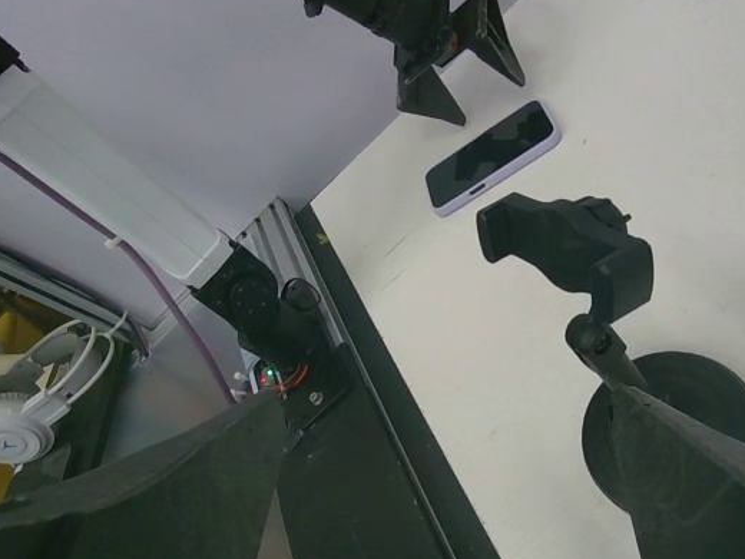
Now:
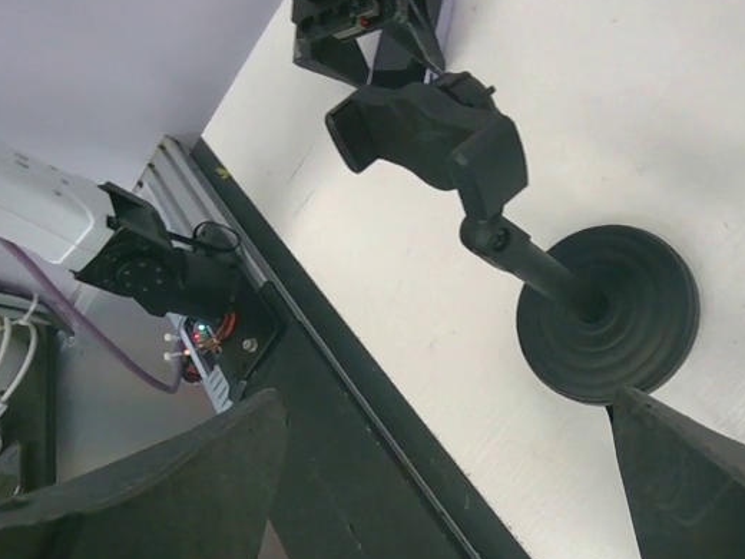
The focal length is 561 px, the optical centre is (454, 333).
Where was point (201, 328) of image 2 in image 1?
[269, 374]
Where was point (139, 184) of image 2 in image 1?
[243, 234]
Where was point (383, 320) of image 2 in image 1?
[449, 400]
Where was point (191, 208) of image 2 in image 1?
[286, 264]
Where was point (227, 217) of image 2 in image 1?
[317, 278]
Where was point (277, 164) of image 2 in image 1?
[375, 240]
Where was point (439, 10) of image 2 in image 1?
[552, 138]
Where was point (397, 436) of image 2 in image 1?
[442, 515]
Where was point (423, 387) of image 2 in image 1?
[477, 472]
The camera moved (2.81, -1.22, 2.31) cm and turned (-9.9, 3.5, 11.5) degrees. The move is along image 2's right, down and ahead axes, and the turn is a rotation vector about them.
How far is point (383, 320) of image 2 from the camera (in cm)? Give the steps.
Match in image 1: (449, 400)
Lens distortion: small
With the camera's turn undone = (449, 400) rotated by (9.9, -3.5, -11.5) degrees = (419, 306)
Parallax in x = 419 − 383 = 36 px
Pixels from centre = 419 − 454 = -35 px
Depth = (focal length × move right − pixels from centre × move ahead) ÷ parallax = (561 × 2.81 − (-35) × 2.31) ÷ 36 = (1576.41 − (-80.85)) ÷ 36 = 1657.26 ÷ 36 = 46.0 cm
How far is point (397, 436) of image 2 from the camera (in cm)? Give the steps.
Match in image 1: (442, 515)
Lens distortion: small
With the camera's turn undone = (442, 515) rotated by (9.9, -3.5, -11.5) degrees = (435, 415)
Parallax in x = 435 − 397 = 38 px
Pixels from centre = 435 − 454 = -19 px
Depth = (focal length × move right − pixels from centre × move ahead) ÷ parallax = (561 × 2.81 − (-19) × 2.31) ÷ 38 = (1576.41 − (-43.89)) ÷ 38 = 1620.3 ÷ 38 = 42.6 cm
